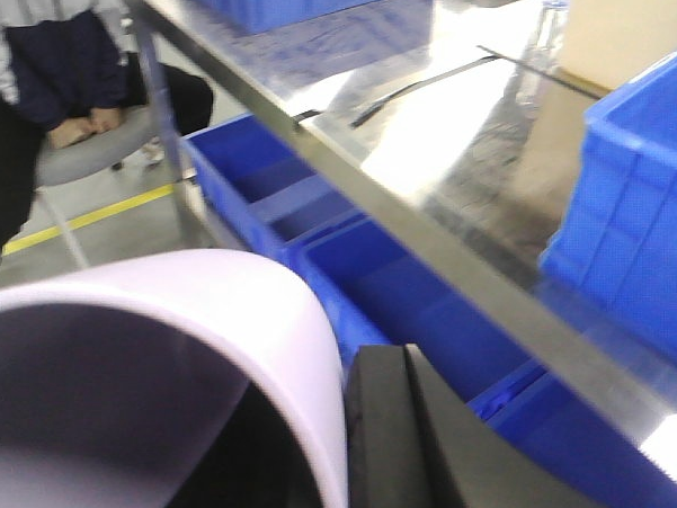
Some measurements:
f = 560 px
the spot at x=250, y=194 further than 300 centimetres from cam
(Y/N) N.
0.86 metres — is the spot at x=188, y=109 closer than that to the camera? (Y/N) N.
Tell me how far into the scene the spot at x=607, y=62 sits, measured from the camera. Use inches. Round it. 30 inches.
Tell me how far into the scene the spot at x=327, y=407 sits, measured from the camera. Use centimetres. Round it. 9 centimetres.
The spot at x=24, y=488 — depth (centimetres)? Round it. 11 centimetres.
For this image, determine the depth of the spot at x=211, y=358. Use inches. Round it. 6 inches.
